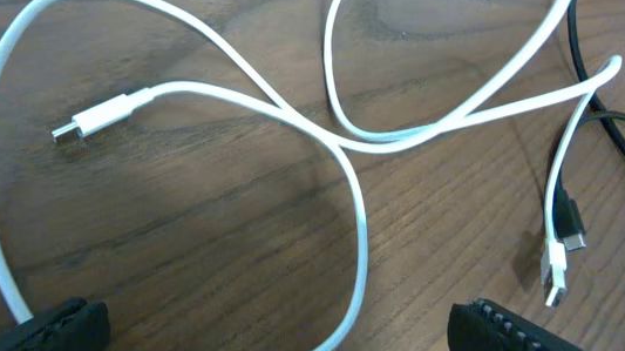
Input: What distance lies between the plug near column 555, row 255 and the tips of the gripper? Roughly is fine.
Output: about 14 cm
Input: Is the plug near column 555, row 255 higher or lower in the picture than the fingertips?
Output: higher
